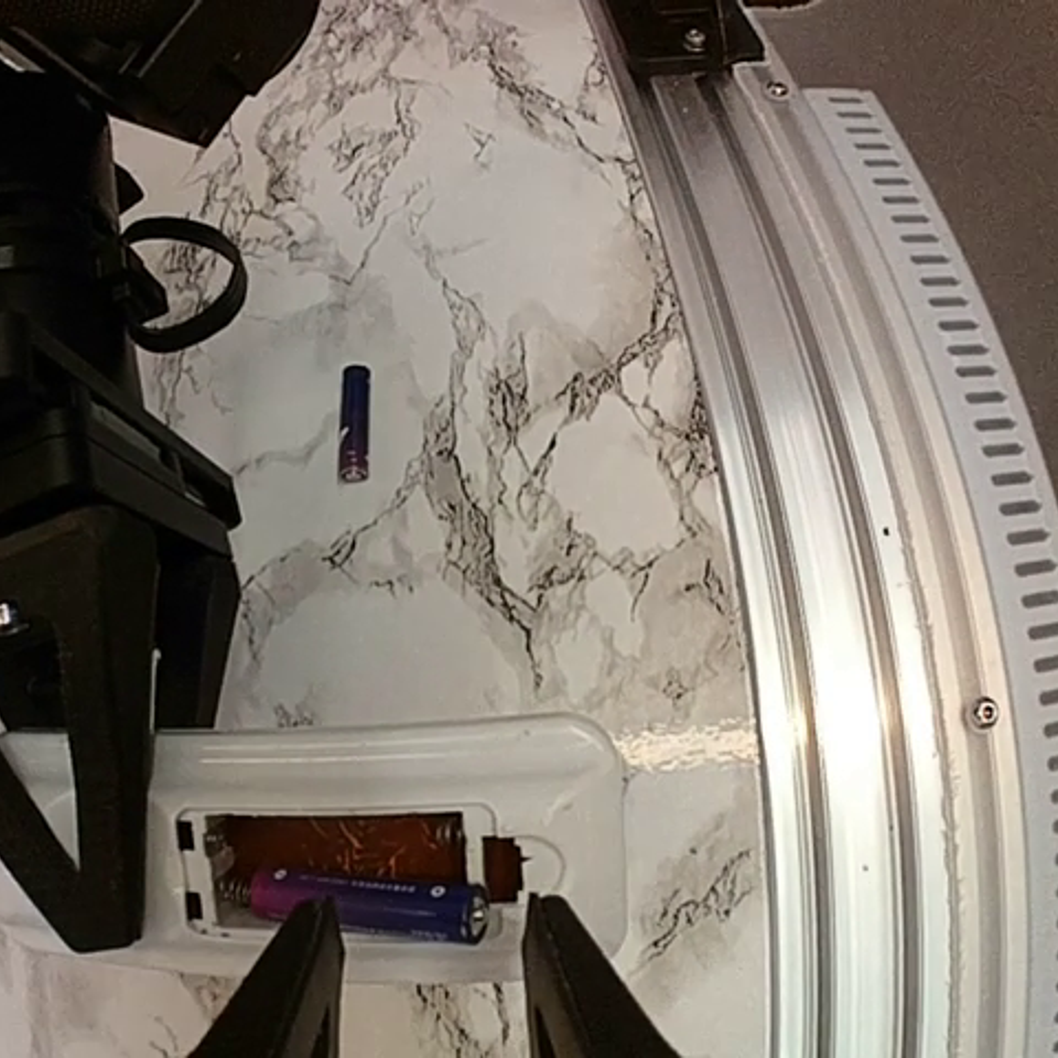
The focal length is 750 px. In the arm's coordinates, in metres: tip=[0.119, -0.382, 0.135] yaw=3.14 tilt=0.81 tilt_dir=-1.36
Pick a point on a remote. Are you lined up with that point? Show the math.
Remote: at (565, 783)
Where the gripper would land if it went straight down: (455, 915)
Gap right in the picture ≈ 0.018 m
Gap up in the picture ≈ 0.021 m
Picture right, in the arm's axes = (cos(yaw), sin(yaw)) = (cos(3.14), sin(3.14)) = (-1.000, 0.002)
Picture up, in the arm's axes = (-sin(yaw), cos(yaw)) = (-0.002, -1.000)
Move = gap right × picture right + gap up × picture up = 0.018 × (-1.000, 0.002) + 0.021 × (-0.002, -1.000) = (-0.018, -0.021) m
Target = tip + move = (0.119, -0.382) + (-0.018, -0.021) = (0.101, -0.403) m
Distance to move = √((-0.018)² + (-0.021)²) = 0.028 m
Lined up (within 0.02 m)? 0.028 ≥ 0.02, so no
